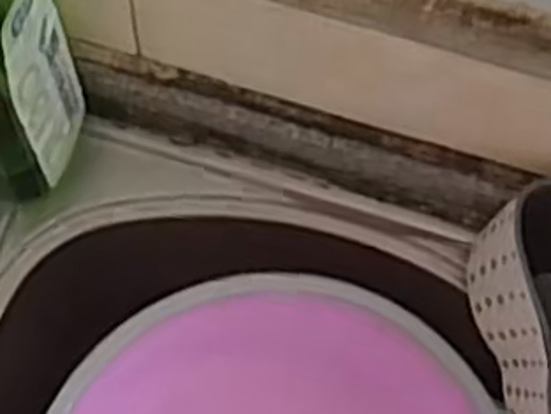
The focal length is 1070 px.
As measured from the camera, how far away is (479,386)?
25.90 inches

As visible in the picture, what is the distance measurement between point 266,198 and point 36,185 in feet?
0.484

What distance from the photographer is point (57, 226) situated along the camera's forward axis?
26.86 inches

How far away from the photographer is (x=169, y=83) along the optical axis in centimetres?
67.4

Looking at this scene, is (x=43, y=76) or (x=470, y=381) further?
(x=470, y=381)

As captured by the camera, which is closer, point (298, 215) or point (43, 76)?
point (43, 76)

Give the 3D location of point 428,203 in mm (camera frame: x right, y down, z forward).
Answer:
(98, -2, 681)

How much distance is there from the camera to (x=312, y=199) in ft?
2.279

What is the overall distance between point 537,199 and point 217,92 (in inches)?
8.12

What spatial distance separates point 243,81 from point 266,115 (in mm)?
27

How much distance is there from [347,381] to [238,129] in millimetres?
172

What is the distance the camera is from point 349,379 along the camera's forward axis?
67.1cm

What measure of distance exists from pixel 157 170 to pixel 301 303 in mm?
129

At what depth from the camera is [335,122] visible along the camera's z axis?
0.665 meters

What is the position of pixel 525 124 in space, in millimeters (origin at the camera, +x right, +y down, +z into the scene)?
(146, -48, 621)

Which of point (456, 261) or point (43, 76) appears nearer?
point (43, 76)

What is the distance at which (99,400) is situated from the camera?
0.647 metres

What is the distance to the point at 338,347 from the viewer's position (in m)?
0.672

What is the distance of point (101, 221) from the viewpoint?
688 millimetres

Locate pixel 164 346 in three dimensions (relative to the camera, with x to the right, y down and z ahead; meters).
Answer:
(-0.068, 0.085, 0.659)

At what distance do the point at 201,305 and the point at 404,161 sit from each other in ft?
0.507
